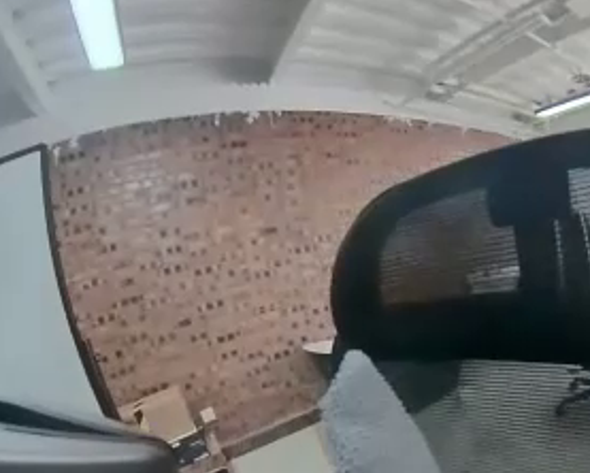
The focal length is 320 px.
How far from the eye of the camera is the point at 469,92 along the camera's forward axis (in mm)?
3098

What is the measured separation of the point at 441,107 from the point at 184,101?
233.7cm

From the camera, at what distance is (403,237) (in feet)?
0.850

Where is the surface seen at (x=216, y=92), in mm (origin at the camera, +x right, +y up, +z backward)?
(-622, 1075, -2617)

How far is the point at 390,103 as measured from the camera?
3.032 meters

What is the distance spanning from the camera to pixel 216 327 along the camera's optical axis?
2.326 m

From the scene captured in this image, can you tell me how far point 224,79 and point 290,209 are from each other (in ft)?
3.694

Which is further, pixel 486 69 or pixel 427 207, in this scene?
pixel 486 69

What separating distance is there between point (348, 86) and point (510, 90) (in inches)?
70.73

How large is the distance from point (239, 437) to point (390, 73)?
3318 millimetres

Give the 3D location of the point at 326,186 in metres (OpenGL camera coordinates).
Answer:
(0.244, 0.403, -2.728)

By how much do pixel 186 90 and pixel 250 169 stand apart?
770 millimetres

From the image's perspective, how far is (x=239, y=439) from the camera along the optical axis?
2.178 m

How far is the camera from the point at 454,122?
3.215m

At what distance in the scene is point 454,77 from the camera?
2.832m

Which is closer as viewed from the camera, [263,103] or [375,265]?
[375,265]

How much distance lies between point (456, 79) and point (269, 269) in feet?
7.948

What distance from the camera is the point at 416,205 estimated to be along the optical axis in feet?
0.836

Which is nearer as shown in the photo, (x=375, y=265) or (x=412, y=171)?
(x=375, y=265)

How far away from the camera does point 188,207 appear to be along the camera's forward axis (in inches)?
95.68

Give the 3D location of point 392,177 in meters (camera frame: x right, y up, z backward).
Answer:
(0.838, 0.553, -2.914)
